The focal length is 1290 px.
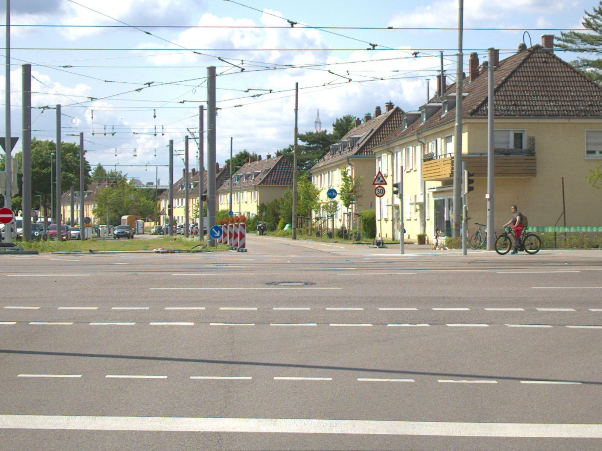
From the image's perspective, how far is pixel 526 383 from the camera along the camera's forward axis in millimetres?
11111

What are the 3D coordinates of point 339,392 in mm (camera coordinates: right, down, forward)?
(311, 1336, 10337)

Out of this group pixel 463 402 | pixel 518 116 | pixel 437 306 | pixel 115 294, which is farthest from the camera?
pixel 518 116

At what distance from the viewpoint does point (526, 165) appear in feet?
203

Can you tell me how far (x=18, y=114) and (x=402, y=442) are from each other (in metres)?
43.0

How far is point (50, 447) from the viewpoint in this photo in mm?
7970

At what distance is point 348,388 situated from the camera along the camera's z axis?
10.6 m

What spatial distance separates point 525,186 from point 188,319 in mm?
48899

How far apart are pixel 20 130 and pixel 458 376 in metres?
40.2

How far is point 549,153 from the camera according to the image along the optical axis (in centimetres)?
6308

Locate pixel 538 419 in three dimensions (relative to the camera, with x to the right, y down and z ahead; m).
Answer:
(1.74, 1.42, 9.45)

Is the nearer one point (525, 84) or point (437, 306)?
point (437, 306)

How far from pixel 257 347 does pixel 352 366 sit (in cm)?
151

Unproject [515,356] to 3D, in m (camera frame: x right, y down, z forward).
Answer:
(2.12, 1.29, 12.77)

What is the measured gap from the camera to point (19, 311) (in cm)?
1641

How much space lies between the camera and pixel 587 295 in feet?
62.5

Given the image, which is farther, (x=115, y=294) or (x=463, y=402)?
(x=115, y=294)

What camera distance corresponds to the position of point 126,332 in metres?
14.4

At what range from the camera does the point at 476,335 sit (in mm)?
14500

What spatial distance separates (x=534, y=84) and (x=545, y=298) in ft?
155

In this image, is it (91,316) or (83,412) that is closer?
(83,412)

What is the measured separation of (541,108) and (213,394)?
180ft

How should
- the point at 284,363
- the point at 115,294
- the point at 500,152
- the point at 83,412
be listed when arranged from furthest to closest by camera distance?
the point at 500,152 > the point at 115,294 > the point at 284,363 > the point at 83,412
